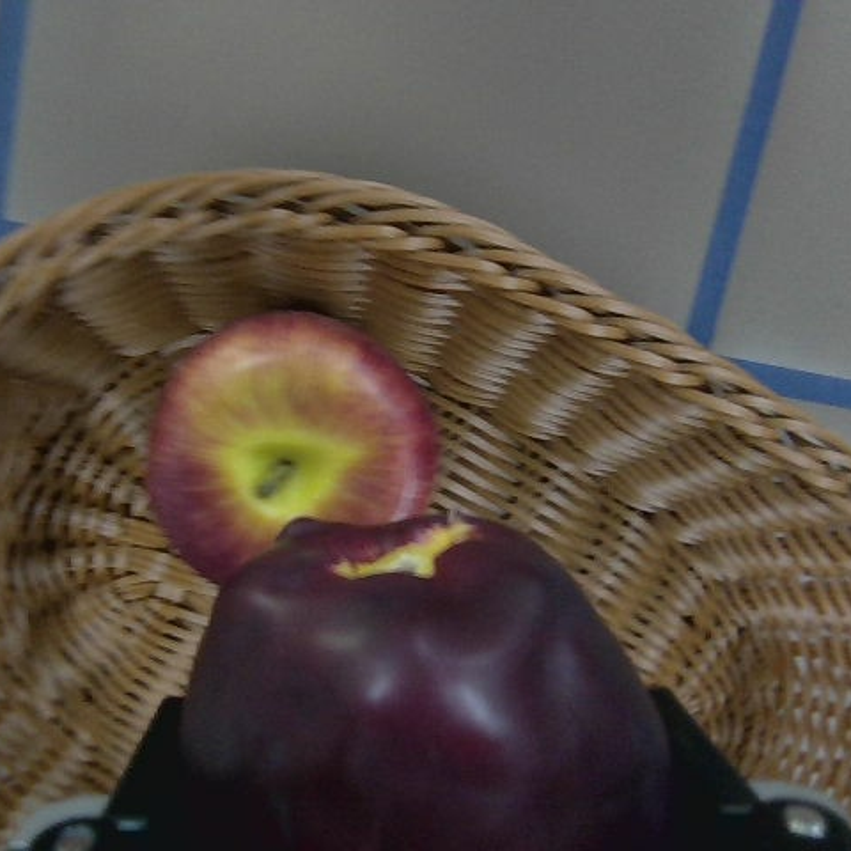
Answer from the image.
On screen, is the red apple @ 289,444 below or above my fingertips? The red apple @ 289,444 appears above the fingertips in the picture.
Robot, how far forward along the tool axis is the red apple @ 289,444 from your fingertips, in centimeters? Estimated 4.1 cm.
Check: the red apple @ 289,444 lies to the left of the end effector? Yes
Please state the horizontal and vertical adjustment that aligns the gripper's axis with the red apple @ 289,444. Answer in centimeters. You'd move 2.6 cm left and 4.9 cm up.
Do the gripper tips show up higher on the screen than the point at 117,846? Yes.
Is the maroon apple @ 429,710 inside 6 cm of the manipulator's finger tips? Yes
